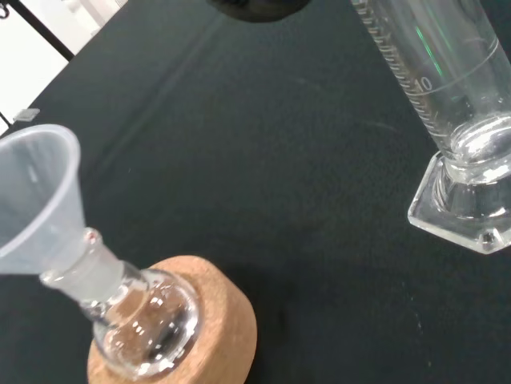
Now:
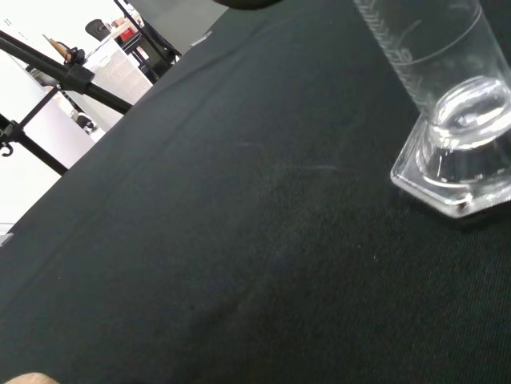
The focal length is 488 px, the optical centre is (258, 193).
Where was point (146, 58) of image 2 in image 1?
out of view
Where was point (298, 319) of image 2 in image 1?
[376, 241]
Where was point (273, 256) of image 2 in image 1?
[348, 192]
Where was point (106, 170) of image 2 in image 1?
[136, 63]
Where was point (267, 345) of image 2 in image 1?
[355, 255]
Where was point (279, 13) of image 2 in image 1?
out of view
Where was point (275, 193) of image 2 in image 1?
[340, 138]
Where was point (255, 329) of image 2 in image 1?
[342, 243]
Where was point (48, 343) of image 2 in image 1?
[144, 227]
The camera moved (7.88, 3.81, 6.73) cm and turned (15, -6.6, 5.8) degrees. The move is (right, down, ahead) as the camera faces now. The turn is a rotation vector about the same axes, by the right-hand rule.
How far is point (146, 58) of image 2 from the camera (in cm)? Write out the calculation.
Same point in image 1: out of view, so can't triangulate
Depth ≈ 364.6 cm
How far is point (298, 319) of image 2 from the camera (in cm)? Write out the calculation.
Same point in image 1: (376, 241)
Lens distortion: small
Corrected for the turn = (376, 241) rotated by (-15, 6.6, -5.8) degrees = (459, 364)
Parallax in x = 459 - 298 = 161 px
Pixels from centre = 459 - 258 = 201 px
Depth = (focal length × move right - pixels from centre × move ahead) / parallax = (488 × 7.88 - 201 × 6.73) / 161 = (3845.44 - 1352.73) / 161 = 2492.71 / 161 = 15.5 cm
